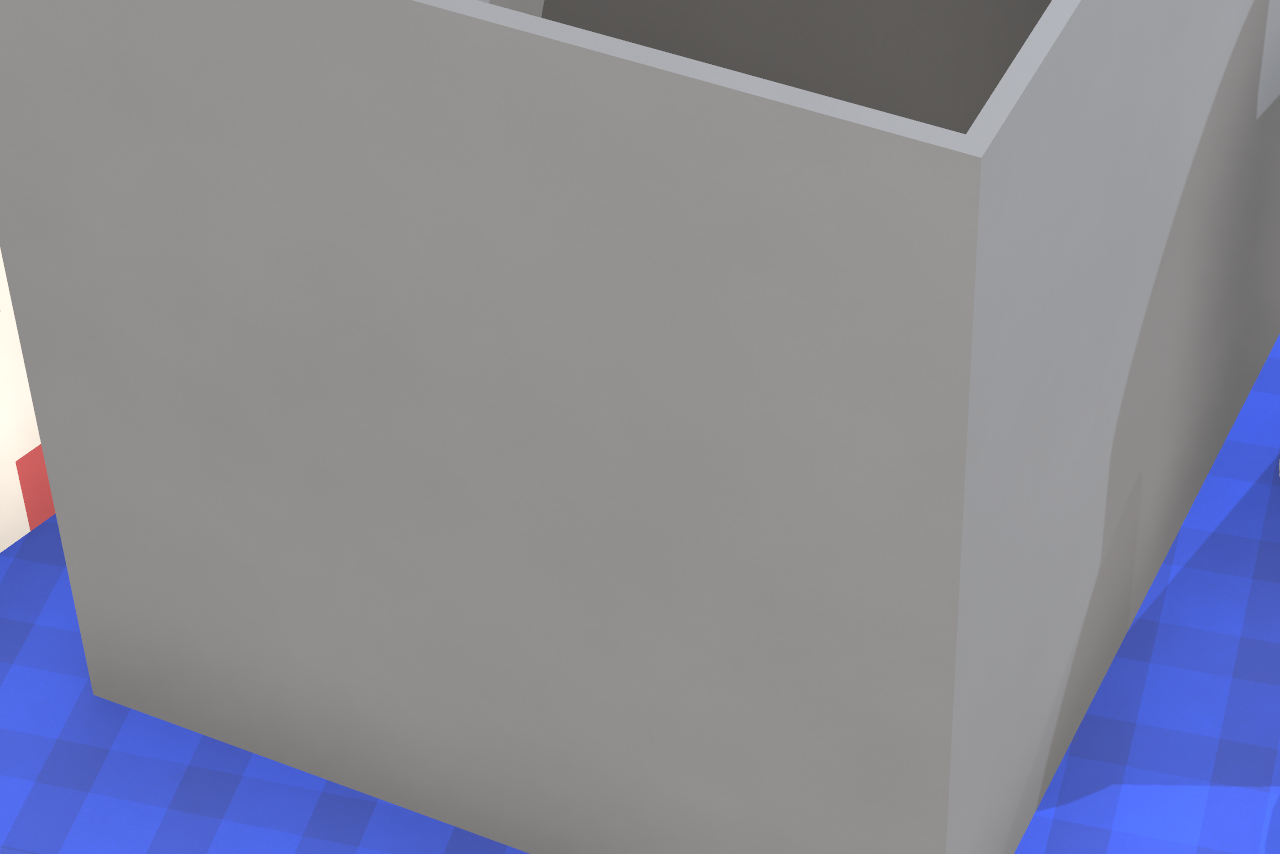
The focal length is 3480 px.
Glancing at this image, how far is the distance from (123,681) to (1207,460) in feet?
0.82

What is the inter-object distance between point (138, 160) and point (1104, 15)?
17.9 cm

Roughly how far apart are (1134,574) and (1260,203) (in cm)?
8.7

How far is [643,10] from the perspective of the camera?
26.32 inches

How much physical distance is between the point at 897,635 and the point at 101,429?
173 mm

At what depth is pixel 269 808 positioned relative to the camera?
740mm

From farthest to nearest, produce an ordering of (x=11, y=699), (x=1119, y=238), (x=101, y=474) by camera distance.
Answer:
(x=11, y=699) > (x=101, y=474) > (x=1119, y=238)

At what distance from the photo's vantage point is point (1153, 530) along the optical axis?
763 millimetres

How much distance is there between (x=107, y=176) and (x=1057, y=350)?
178 mm

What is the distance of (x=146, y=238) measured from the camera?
0.65 meters

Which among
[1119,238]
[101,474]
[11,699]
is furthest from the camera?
[11,699]

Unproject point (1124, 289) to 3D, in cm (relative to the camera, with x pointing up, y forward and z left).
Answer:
(2.6, 66.6, -9.3)

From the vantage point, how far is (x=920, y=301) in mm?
572

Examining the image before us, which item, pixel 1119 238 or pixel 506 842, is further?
pixel 506 842

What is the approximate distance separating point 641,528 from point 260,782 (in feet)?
0.47

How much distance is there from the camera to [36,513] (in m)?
0.80

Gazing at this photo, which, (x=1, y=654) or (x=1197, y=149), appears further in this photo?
(x=1, y=654)

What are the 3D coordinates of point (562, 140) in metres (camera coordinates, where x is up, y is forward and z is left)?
(0.048, 0.585, 0.013)

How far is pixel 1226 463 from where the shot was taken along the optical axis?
806 millimetres

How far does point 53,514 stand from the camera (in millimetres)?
803

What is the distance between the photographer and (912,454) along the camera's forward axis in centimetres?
59.7

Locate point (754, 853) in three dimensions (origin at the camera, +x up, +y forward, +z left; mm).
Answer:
(-85, 693, -23)
